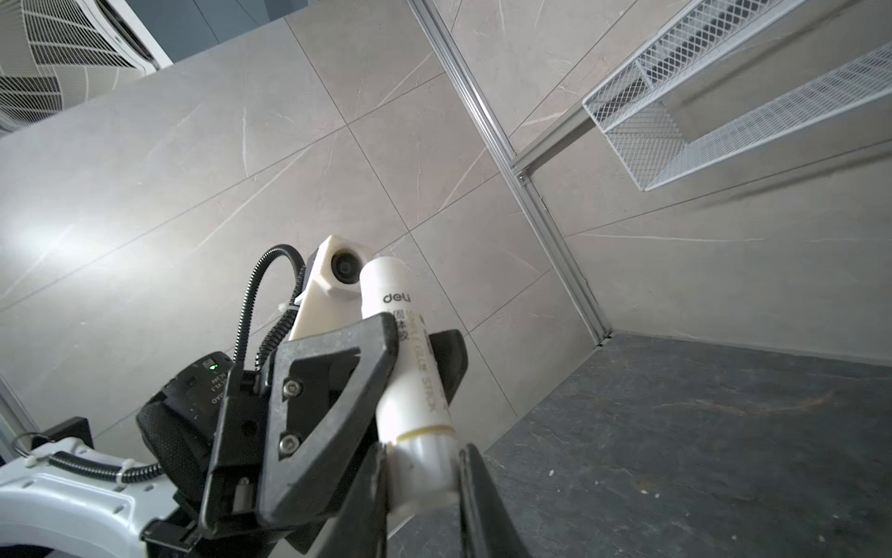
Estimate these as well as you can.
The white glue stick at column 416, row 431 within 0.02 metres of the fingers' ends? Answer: Yes.
